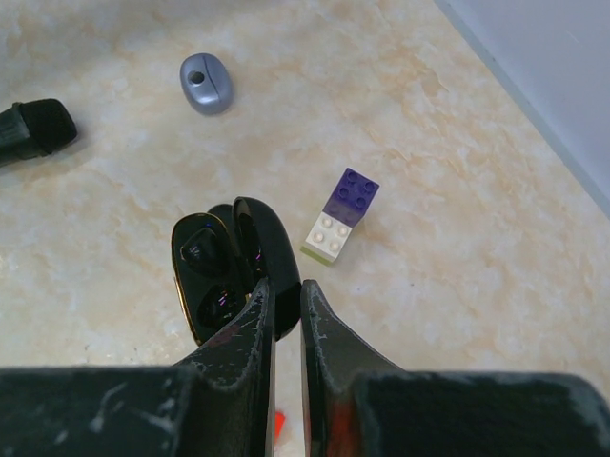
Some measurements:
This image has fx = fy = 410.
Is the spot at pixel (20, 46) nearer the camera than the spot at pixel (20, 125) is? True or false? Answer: false
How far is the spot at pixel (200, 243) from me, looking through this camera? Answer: approximately 14.8 cm
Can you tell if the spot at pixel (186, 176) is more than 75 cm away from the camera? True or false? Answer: false
